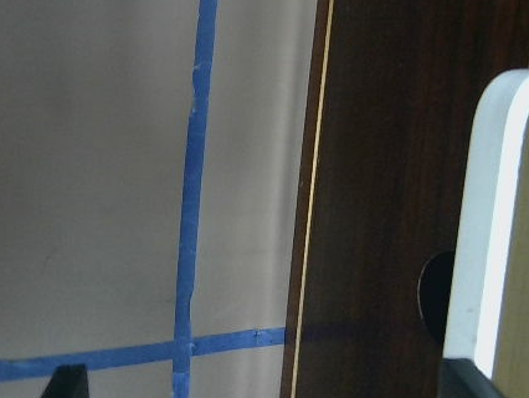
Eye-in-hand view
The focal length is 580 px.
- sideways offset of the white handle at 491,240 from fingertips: 6.7 cm right
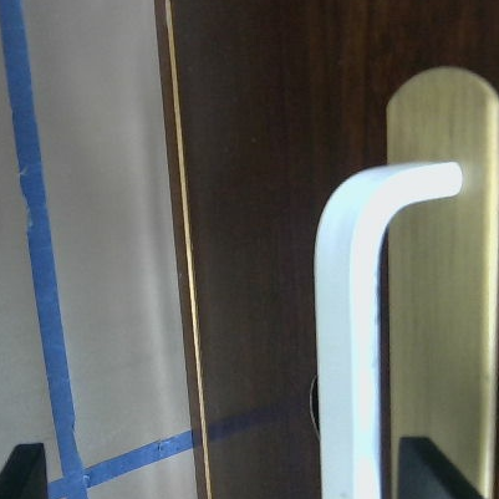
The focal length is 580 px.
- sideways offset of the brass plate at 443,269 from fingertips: 5.1 cm right
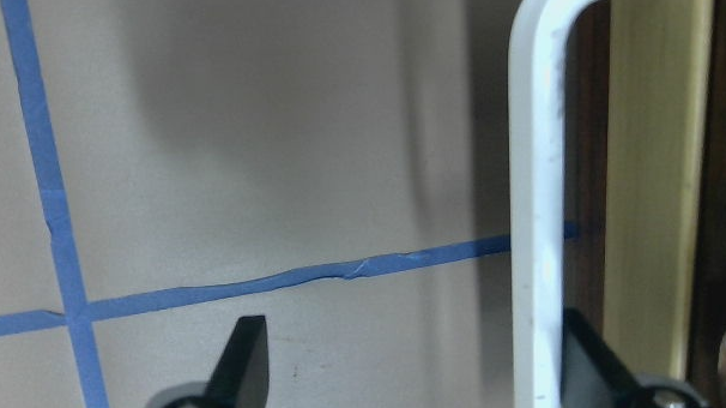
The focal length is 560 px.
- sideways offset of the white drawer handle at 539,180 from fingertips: 3.3 cm right
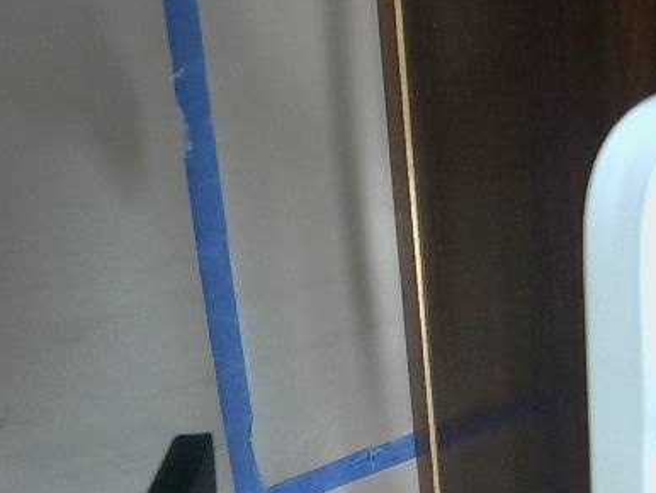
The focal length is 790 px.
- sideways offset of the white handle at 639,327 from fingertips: 3.0 cm right
